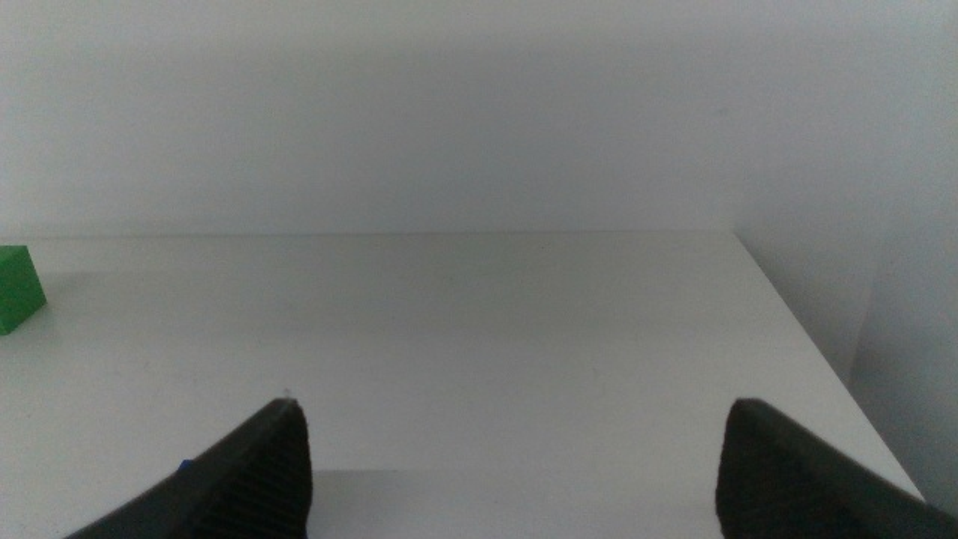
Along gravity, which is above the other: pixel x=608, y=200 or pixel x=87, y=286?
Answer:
pixel x=608, y=200
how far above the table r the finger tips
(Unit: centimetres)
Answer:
18.5 centimetres
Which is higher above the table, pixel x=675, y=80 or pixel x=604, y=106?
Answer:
pixel x=675, y=80
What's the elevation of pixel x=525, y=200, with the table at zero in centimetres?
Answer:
3.1 centimetres
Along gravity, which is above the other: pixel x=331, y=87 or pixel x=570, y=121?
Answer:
pixel x=331, y=87
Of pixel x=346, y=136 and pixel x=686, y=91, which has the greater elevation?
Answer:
pixel x=686, y=91
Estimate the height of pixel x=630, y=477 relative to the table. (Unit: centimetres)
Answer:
0.0 centimetres
